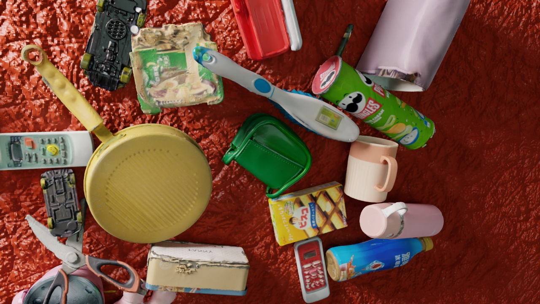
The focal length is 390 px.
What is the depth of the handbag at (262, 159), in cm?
66.7
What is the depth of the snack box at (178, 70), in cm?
57.7
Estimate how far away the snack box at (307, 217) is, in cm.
72.6
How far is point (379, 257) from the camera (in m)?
0.73
